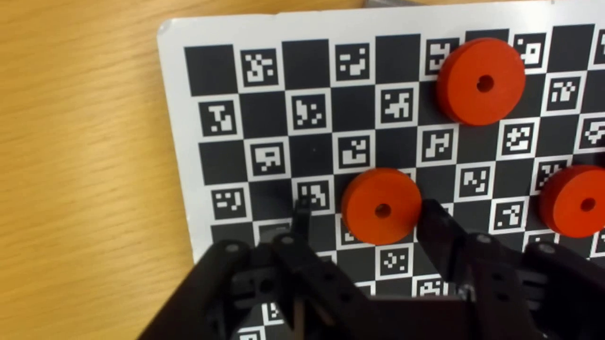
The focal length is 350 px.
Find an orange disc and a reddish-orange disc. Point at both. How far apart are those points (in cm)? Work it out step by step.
Orange disc: at (381, 199), depth ≈ 15.7 cm
Reddish-orange disc: at (482, 73), depth ≈ 14.5 cm
Offset across the image ≈ 6.7 cm
Depth offset = 15.7 − 14.5 = 1.2 cm
Total distance = √(offset across the image² + depth offset²) = √(6.7² + 1.2²) = 6.8 cm
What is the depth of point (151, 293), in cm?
18.5
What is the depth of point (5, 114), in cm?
16.0
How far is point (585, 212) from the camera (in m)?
0.169
